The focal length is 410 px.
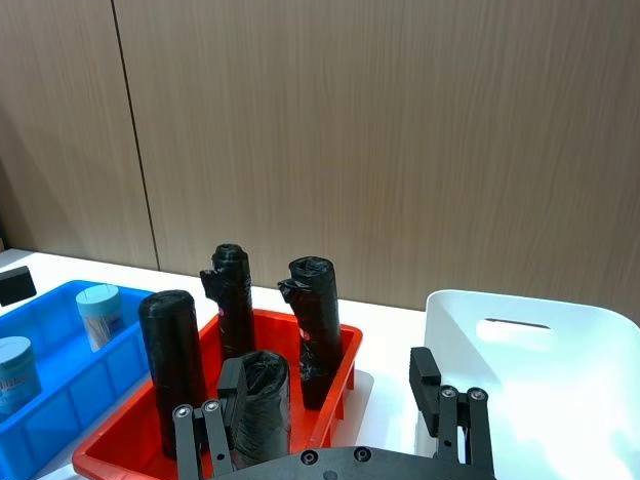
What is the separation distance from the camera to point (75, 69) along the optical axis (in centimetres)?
65.1

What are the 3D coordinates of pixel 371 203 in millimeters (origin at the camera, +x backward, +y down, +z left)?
(-590, -53, -75)

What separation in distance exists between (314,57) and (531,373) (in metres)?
0.47

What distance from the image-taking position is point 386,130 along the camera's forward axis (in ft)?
1.79

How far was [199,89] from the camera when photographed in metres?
0.60

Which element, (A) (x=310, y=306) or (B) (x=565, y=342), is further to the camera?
(B) (x=565, y=342)

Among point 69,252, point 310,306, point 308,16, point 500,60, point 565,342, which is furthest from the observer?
point 69,252

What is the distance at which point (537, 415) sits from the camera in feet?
1.39

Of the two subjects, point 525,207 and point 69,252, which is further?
point 69,252

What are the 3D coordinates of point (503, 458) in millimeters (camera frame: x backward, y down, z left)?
(-383, 209, -174)

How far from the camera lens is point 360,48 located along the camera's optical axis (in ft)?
1.70

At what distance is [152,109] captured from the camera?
2.097 feet

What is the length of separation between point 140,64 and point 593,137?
0.64m

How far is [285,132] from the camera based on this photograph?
1.936 ft

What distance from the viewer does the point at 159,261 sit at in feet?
2.45

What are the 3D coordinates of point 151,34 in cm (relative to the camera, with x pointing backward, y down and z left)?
(-59.5, -30.7, 25.2)

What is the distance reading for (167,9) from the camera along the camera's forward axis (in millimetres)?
575

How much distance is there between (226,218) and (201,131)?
0.473 ft

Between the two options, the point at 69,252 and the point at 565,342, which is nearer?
the point at 565,342

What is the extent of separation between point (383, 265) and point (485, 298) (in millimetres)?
204

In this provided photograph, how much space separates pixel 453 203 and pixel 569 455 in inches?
12.33

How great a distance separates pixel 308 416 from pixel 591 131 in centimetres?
46.3

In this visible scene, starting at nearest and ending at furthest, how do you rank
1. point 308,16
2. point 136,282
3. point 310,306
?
point 310,306 → point 308,16 → point 136,282
